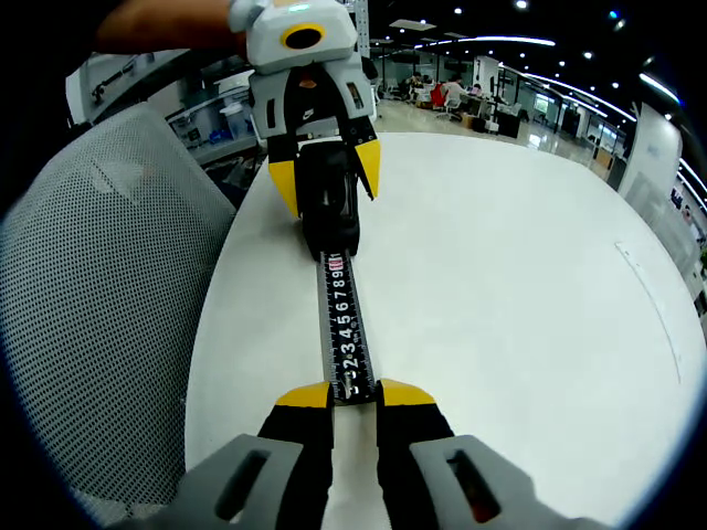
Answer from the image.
Depth-wise, of the spot at <359, 411> and the spot at <422, 190>, the nearer is the spot at <359, 411>.
Seen from the camera, the blade at <345, 320> lies at a depth of 14.7 cm.
Going straight from the case at <329, 215> to the spot at <458, 118> covers 512.6 cm.
